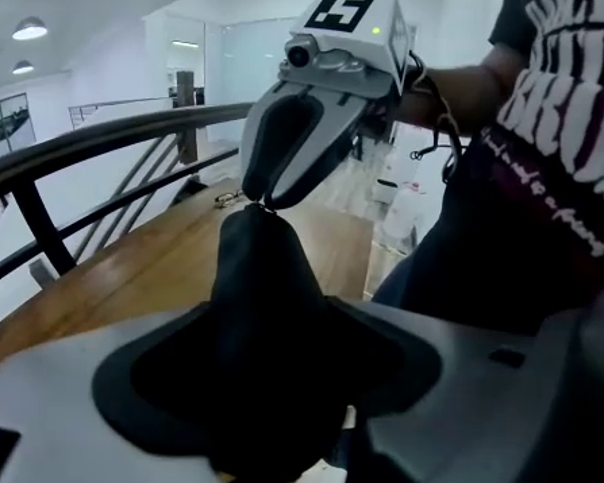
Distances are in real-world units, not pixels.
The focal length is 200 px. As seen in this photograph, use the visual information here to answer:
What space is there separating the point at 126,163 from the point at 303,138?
229.9cm

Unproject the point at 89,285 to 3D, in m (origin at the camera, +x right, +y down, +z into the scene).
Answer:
(-0.444, 0.121, 0.303)

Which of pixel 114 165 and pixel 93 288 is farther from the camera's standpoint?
pixel 114 165

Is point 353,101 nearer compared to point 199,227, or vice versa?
point 353,101

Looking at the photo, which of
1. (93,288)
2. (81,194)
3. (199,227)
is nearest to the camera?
(93,288)

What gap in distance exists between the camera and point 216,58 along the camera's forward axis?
2.652 meters

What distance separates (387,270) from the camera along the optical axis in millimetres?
1562

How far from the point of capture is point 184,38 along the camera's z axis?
1.996 metres

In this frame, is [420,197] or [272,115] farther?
[420,197]

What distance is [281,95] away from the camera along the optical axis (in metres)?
0.142

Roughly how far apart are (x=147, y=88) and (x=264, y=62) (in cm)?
204.4

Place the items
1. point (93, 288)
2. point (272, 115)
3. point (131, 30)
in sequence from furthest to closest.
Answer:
point (131, 30), point (93, 288), point (272, 115)

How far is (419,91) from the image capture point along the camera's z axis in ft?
0.575

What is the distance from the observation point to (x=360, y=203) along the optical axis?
2359 mm

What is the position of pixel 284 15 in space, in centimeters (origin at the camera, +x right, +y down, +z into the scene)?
(-10.0, -362.3, 208.2)

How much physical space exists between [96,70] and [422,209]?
5698 mm

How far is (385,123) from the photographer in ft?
0.488

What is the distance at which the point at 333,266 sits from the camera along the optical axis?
499 mm

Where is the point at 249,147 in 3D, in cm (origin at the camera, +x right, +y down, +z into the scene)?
(-4.0, -7.3, 14.4)

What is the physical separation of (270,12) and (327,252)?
160.99 inches

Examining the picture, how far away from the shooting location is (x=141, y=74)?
1.804 m

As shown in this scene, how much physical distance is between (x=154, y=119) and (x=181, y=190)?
2071 millimetres

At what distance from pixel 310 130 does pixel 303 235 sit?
1.467ft
